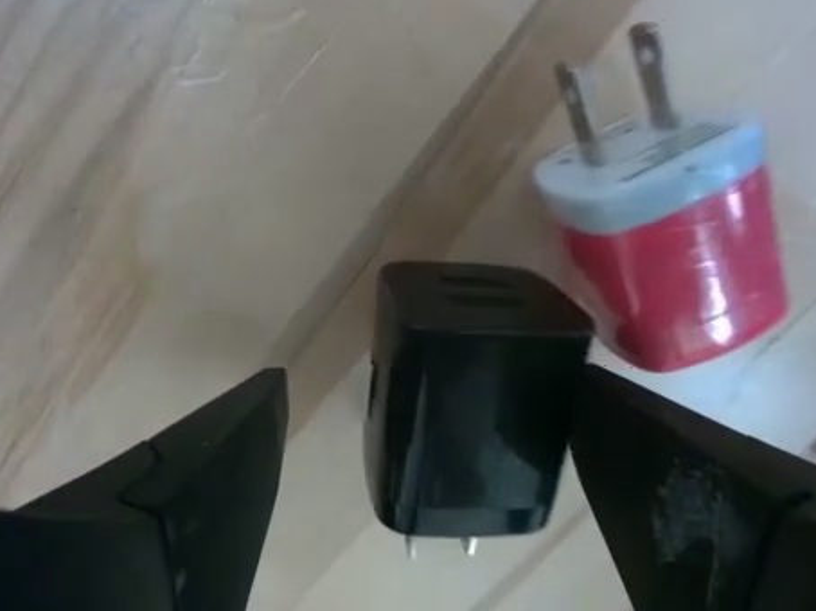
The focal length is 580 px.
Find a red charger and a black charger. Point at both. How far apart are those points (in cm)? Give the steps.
Red charger: at (676, 250), depth ≈ 8.9 cm
Black charger: at (477, 396), depth ≈ 9.3 cm
Offset across the image ≈ 3.8 cm
Depth offset = 9.3 - 8.9 = 0.4 cm
Distance = sqrt(offset across the image^2 + depth offset^2) = sqrt(3.8^2 + 0.4^2) = 3.8 cm
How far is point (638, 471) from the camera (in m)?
0.08
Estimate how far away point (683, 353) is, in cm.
9.8
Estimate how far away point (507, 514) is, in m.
0.10
